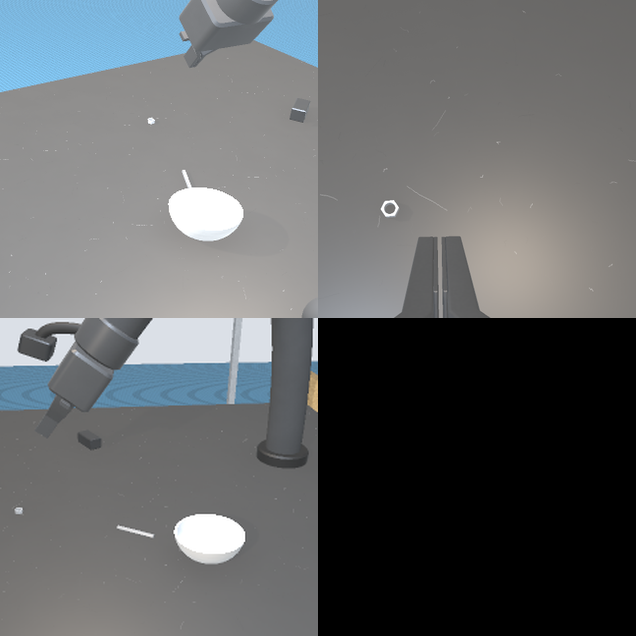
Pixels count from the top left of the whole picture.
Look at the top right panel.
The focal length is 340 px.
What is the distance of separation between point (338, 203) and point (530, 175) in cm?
12.5

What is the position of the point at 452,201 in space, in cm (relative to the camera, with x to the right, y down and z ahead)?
(-1.6, 2.7, 21.6)

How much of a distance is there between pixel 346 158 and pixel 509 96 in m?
0.120

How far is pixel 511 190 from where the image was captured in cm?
22.3

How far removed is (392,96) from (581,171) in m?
0.138

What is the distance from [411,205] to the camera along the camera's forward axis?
0.212 meters

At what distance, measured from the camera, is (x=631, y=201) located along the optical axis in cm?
23.0

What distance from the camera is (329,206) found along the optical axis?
0.677 ft

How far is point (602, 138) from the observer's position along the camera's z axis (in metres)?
0.242

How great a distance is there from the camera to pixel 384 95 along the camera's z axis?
23.5 cm

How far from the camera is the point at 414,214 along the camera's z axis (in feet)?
0.693

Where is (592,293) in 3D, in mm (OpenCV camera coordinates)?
(67, 79, 209)

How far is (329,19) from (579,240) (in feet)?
0.778

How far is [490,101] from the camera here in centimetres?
24.2

